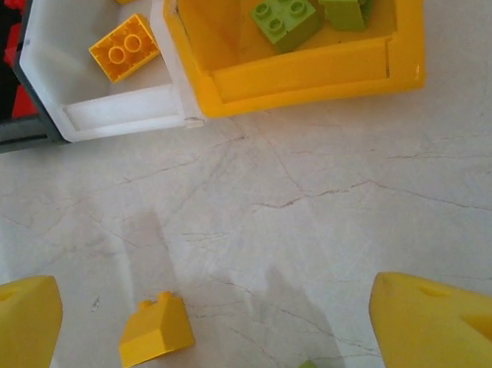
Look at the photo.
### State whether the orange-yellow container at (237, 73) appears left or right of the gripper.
The orange-yellow container at (237, 73)? right.

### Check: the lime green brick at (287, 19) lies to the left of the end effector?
No

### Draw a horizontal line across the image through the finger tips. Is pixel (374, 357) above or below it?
Pixel (374, 357) appears below the finger tips in the image.

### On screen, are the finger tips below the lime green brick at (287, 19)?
Yes.

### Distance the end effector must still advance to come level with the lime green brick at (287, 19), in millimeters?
179 mm along the approach axis.

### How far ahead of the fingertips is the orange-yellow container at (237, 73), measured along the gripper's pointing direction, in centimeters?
Still 14 cm.

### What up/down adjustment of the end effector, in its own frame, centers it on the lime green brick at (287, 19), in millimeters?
Go 39 mm up.

